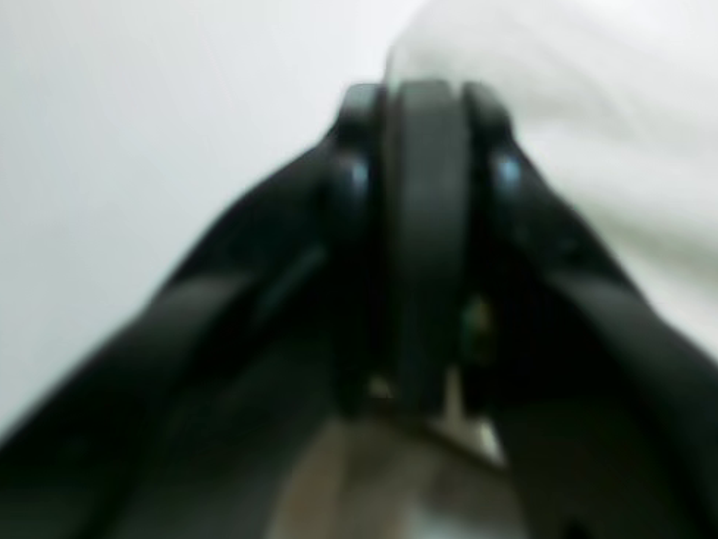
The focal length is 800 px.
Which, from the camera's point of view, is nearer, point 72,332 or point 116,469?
point 116,469

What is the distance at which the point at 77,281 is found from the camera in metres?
0.151

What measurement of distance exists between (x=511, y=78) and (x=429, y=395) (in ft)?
0.255

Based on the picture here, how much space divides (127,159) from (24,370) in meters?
0.042

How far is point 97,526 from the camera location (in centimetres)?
5.6

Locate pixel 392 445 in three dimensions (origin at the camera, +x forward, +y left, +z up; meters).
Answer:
(0.145, -0.006, -0.031)

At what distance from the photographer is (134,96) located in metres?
0.157

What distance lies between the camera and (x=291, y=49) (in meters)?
0.160

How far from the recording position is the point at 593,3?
0.532 feet

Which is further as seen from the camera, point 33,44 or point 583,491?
point 33,44

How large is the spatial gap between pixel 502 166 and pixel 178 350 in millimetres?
47

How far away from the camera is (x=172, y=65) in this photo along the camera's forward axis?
158mm

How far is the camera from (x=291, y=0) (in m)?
0.162

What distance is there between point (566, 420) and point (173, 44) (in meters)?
0.114

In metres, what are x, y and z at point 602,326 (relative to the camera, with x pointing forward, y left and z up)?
(0.075, -0.023, -0.005)

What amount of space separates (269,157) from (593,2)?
76mm

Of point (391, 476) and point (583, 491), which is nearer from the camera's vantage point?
point (583, 491)

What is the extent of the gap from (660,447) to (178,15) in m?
0.131

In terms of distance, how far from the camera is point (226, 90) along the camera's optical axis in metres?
0.158

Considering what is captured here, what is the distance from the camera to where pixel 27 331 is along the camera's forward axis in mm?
149

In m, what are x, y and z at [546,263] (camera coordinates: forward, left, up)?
(0.085, -0.020, 0.001)
